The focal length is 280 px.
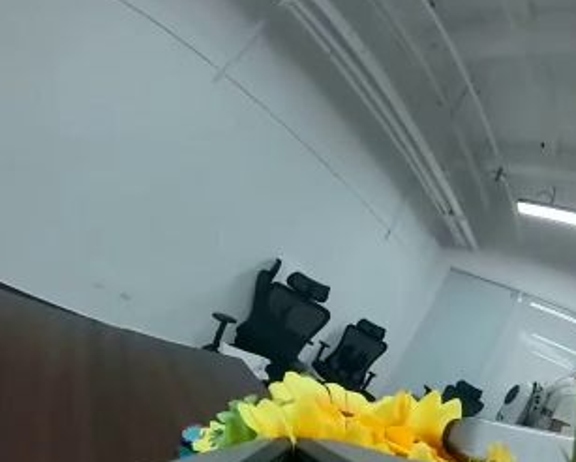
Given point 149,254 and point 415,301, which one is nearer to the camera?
point 149,254

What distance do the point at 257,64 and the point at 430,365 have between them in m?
3.818

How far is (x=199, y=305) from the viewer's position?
216.9cm

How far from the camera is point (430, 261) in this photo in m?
3.771

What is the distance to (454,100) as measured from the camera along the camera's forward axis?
271.6 cm

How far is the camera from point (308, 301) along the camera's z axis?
1.930m

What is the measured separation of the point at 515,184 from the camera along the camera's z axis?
10.150 feet

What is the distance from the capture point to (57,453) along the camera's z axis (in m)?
0.198

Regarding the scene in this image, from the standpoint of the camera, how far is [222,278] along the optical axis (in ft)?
7.357

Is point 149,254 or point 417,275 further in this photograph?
point 417,275

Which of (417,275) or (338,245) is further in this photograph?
(417,275)

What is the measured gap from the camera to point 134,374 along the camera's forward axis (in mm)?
430

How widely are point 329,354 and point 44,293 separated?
268.4 cm

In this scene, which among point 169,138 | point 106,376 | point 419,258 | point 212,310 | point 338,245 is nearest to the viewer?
point 106,376

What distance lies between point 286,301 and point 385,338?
86.08 inches

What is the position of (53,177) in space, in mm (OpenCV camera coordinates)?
(-1475, -400, 1541)

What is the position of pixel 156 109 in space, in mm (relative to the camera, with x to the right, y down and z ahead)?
(-877, -842, 1823)

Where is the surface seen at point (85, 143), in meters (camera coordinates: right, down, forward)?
(-1.282, -0.605, 1.621)

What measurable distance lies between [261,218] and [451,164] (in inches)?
103.04

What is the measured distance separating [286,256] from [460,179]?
8.834 ft

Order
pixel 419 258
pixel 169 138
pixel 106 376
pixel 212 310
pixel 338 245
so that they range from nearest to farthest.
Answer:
1. pixel 106 376
2. pixel 169 138
3. pixel 212 310
4. pixel 338 245
5. pixel 419 258

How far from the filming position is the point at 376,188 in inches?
117.73

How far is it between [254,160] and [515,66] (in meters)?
2.528
